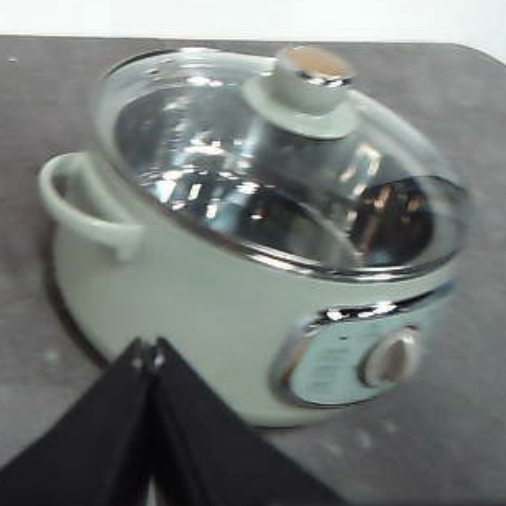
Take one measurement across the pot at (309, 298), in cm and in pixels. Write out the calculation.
Actual span: about 20.8 cm
Opposite edges: (90, 146), (441, 305)
Span in pixels = sqrt((441 - 90)^2 + (305 - 146)^2) = 385 px
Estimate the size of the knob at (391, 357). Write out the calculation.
Actual span: about 3.4 cm
Opposite edges: (361, 370), (421, 346)
Span in pixels = sqrt((421 - 361)^2 + (370 - 346)^2) = 65 px
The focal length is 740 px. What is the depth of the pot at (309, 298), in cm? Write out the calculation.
Depth = focal length * actual span / span in pixels = 740 * 20.8 / 385 = 40.0 cm
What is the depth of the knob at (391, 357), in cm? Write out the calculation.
Depth = focal length * actual span / span in pixels = 740 * 3.4 / 65 = 38.7 cm
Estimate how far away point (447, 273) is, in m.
0.40
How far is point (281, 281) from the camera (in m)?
0.36
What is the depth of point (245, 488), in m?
0.08
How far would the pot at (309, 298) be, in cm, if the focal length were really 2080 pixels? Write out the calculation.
Depth = focal length * actual span / span in pixels = 2080 * 20.8 / 385 = 112.4 cm
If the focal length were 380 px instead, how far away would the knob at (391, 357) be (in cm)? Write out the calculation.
Depth = focal length * actual span / span in pixels = 380 * 3.4 / 65 = 19.9 cm
